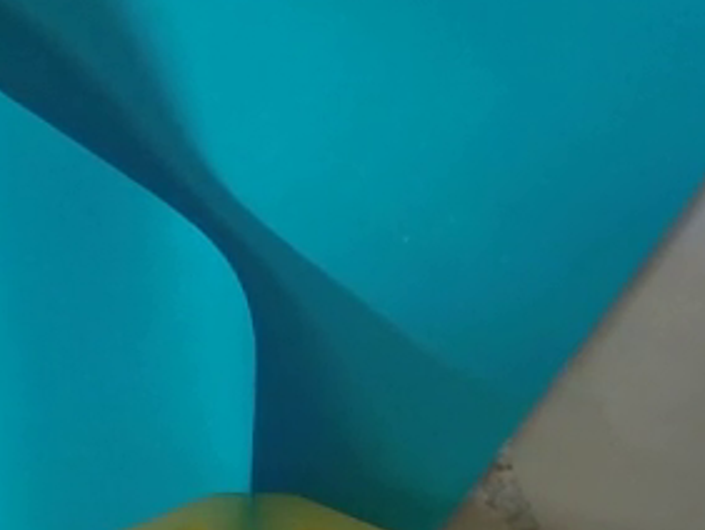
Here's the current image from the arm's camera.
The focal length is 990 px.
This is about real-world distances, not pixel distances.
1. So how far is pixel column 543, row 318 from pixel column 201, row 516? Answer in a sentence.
Measured point to point, pixel column 543, row 318 and pixel column 201, row 516 are 1.3 inches apart.
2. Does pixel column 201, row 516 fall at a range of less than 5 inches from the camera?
yes
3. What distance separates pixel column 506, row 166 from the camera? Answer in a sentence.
Measured from the camera, pixel column 506, row 166 is 3.4 inches away.
